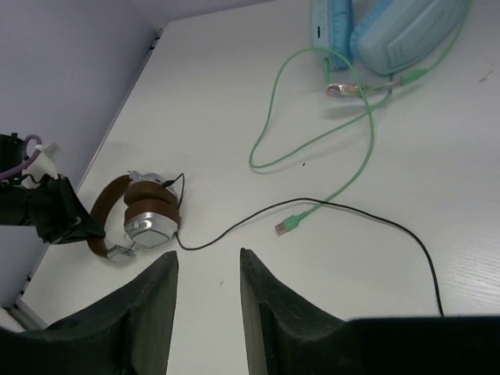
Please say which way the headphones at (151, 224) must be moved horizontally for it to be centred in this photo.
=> right
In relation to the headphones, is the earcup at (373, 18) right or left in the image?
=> right
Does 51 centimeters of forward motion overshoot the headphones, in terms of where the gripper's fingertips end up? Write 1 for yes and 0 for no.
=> 1
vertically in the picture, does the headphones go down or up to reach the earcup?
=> up
